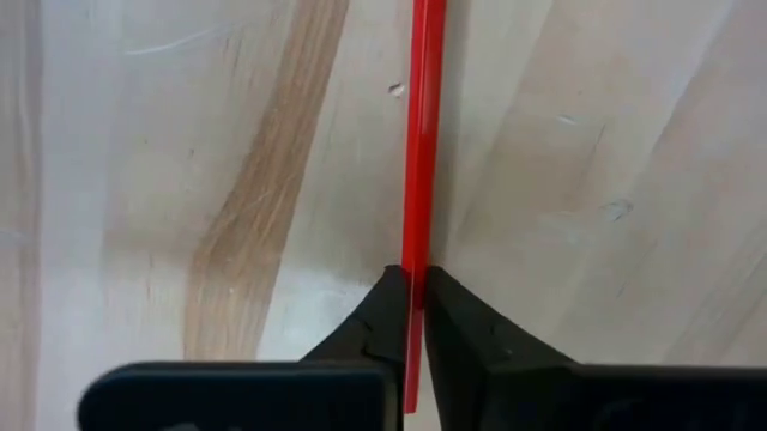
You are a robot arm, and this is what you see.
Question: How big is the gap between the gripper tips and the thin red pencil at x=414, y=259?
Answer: 12mm

